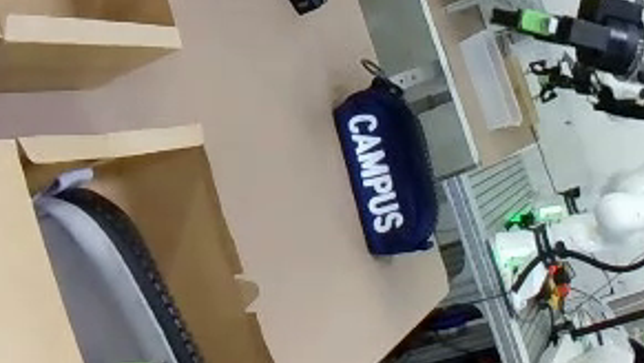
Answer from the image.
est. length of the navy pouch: 21.3 centimeters
